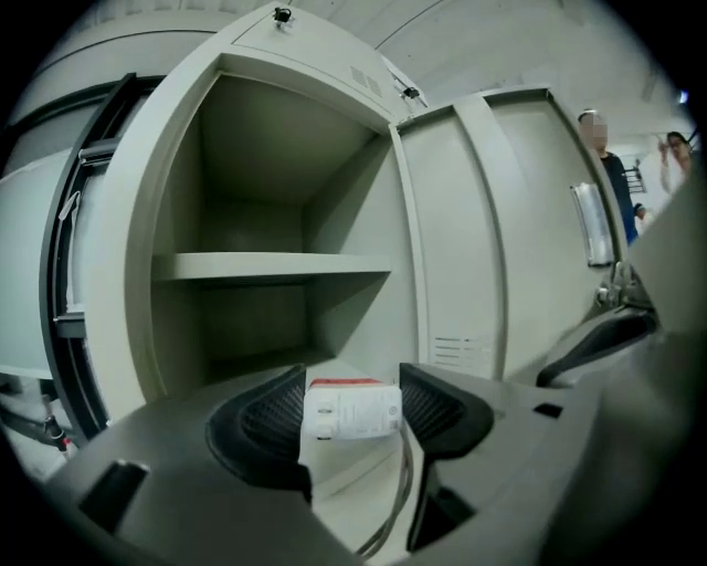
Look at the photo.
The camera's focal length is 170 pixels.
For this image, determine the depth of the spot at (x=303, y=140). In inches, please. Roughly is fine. About 9 inches.
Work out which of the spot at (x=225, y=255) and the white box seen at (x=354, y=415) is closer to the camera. The white box seen at (x=354, y=415).
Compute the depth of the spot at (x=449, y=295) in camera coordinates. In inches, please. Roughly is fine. About 7 inches.
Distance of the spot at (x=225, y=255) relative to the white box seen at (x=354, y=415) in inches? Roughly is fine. About 6 inches.
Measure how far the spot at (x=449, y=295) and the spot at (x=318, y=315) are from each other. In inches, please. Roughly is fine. About 14 inches.
